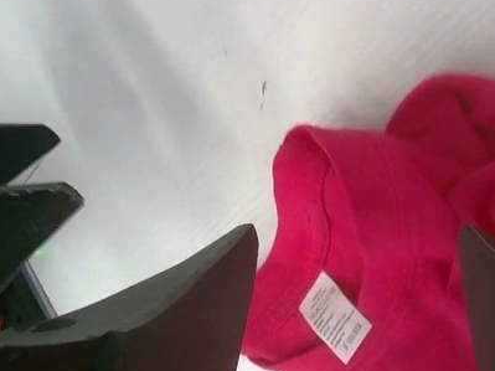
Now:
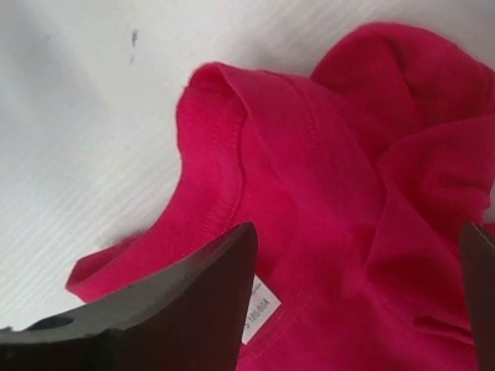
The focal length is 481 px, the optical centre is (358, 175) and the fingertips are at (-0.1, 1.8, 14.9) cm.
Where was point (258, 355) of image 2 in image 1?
out of view
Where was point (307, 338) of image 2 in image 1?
[401, 358]
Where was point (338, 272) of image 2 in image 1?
[419, 297]
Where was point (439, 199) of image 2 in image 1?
out of view
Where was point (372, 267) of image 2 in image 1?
[453, 291]
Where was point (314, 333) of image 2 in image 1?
[407, 353]
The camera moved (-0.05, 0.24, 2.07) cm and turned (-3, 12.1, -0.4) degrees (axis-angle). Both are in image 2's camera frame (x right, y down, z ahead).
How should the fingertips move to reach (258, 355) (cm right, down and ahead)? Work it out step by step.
In image 1: out of view, so can't triangulate
Depth: about 21.2 cm
Right of the camera: about -4.5 cm
Down from the camera: about 8.1 cm
From the fingertips = (right, down, depth) - fingertips = (-4.5, 8.1, 21.2) - (-0.1, 1.8, 14.9) = (-4.4, 6.3, 6.3) cm
Between the fingers? no
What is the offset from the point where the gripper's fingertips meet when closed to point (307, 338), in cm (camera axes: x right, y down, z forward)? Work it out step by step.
In image 1: (401, 358)
Lens distortion: small
With the camera's turn undone = (401, 358) rotated by (3, -12.1, 0.4) degrees = (298, 330)
Shift in x = 298 - 307 = -9 px, too small to triangulate
Depth: about 20.5 cm
Right of the camera = (x - centre x) * depth / focal length = (307 - 358) * 20.5 / 481 = -2.2 cm
Down from the camera = (y - centre y) * depth / focal length = (338 - 175) * 20.5 / 481 = 6.9 cm
From the fingertips = (right, down, depth) - fingertips = (-2.2, 6.9, 20.5) - (-0.1, 1.8, 14.9) = (-2.1, 5.1, 5.6) cm
Between the fingers? no
